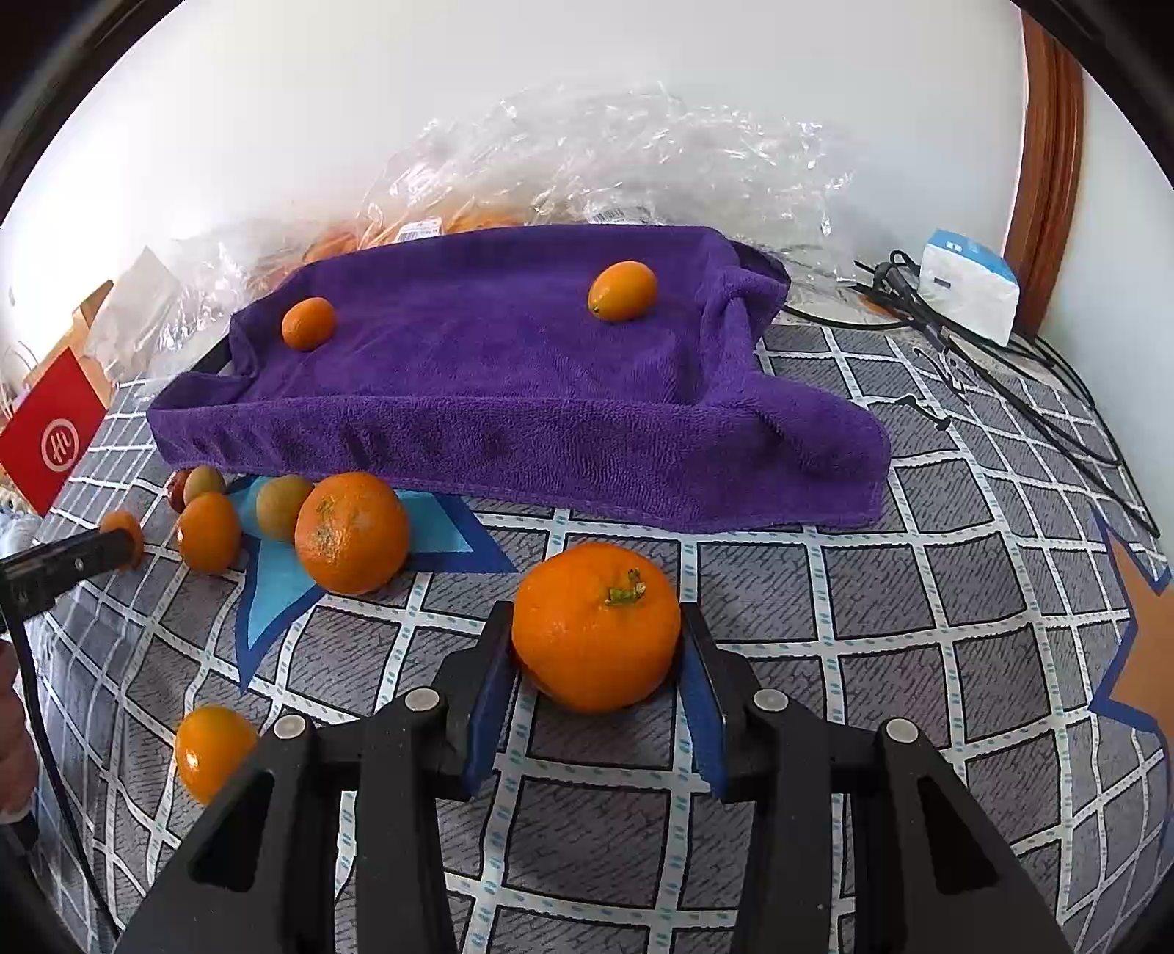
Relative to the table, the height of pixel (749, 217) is 0.03 m.
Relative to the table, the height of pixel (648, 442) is 0.03 m.
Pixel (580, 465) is 0.02 m above the table.
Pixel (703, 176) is 0.06 m above the table.
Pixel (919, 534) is 0.00 m above the table.
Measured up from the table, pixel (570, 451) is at 0.02 m.
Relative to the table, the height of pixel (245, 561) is 0.00 m.
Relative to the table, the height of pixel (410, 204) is 0.05 m.
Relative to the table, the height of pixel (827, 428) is 0.03 m.
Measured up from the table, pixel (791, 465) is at 0.02 m.
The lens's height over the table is 0.12 m.
